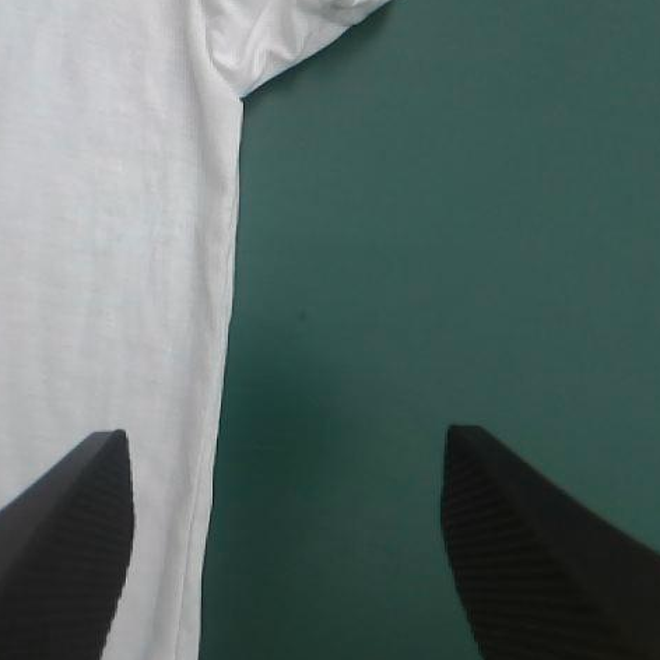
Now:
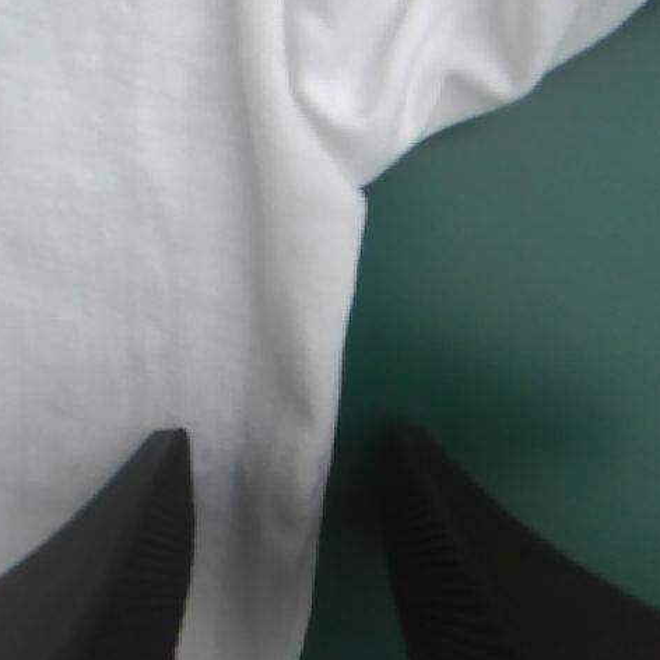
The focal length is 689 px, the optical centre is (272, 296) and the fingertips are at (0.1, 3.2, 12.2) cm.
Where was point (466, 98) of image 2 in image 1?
[277, 63]
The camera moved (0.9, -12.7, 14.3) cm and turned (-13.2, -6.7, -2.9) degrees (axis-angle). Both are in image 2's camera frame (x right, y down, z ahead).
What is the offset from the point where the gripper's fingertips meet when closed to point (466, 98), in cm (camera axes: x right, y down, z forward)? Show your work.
Match in image 1: (277, 63)
Lens distortion: small
With the camera's turn undone = (277, 63) rotated by (13.2, 6.7, 2.9) degrees = (381, -133)
Disparity in y = -133 − 98 = -231 px
Pixels from centre = -133 − 296 = -429 px
Depth = (focal length × move down − pixels from centre × move ahead) / disparity = (689 × (-12.7) − (-429) × 14.3) / (-231) = (-8750.3 − (-6134.7)) / (-231) = -2615.6 / (-231) = 11.3 cm
Right of the camera = (x − centre x) × depth / focal length = (466 − 272) × 11.3 / 689 = 3.2 cm
Down from the camera = (y − centre y) × depth / focal length = (98 − 296) × 11.3 / 689 = -3.2 cm
From the fingertips = (right, down, depth) − fingertips = (3.2, -3.2, 11.3) − (0.1, 3.2, 12.2) = (3.1, -6.4, -0.9) cm
Would the fingertips close on that exact spot? no
